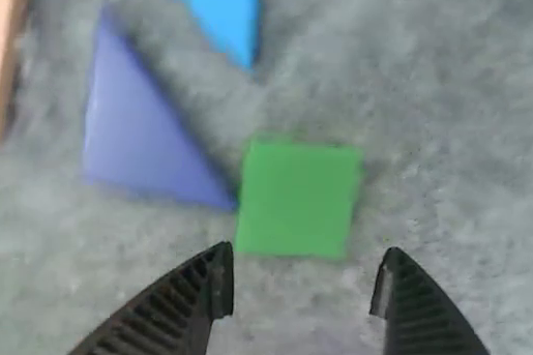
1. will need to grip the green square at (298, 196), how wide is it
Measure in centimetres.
About 3.5cm.
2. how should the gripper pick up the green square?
grip it by two opposite sides
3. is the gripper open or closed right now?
The gripper is open.
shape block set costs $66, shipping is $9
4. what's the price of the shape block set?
$66
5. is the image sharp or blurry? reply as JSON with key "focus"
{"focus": "blurry"}
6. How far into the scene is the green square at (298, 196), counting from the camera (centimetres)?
About 14.1cm.
